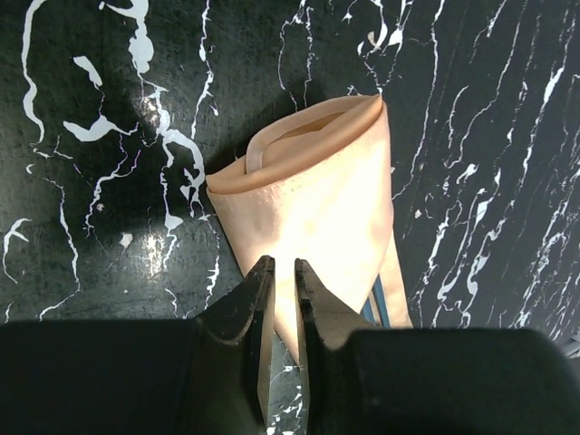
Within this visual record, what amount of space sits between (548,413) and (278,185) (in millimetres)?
119

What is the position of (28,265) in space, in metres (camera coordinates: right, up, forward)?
(-0.104, -0.018, 0.138)

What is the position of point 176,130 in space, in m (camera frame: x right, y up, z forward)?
(-0.048, 0.037, 0.147)

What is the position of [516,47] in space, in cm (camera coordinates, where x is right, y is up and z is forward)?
(15.2, 11.7, 23.6)

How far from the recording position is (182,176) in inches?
6.11

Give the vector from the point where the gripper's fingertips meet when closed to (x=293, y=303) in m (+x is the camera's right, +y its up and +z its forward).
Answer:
(0.003, -0.025, 0.042)

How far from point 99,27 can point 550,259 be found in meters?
0.485

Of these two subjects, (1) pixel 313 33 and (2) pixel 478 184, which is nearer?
(1) pixel 313 33

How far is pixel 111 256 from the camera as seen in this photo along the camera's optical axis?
0.153 metres

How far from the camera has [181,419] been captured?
0.144 feet

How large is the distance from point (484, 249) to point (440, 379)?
33.1 cm

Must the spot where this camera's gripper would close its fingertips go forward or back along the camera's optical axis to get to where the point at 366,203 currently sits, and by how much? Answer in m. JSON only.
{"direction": "forward", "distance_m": 0.026}

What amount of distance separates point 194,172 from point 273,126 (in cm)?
4.2

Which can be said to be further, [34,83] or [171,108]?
[171,108]

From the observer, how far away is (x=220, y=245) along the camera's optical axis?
17.8 cm

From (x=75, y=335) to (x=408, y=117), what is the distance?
211 millimetres

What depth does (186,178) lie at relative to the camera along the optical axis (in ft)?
0.513

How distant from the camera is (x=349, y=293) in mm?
201

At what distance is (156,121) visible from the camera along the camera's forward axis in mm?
141

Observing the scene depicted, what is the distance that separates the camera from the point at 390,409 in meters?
0.037

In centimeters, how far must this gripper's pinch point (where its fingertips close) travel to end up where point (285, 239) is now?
1.7

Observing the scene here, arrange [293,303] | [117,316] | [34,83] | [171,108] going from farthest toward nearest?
[293,303]
[117,316]
[171,108]
[34,83]

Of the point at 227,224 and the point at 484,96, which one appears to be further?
the point at 484,96

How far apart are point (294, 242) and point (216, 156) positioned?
5.4 cm

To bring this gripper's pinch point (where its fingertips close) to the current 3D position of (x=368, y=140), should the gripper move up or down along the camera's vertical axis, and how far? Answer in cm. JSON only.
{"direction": "up", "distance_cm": 5.4}

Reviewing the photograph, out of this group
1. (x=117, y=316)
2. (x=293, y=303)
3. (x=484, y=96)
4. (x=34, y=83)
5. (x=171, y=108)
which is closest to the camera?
(x=34, y=83)

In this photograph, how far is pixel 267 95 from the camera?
161 mm
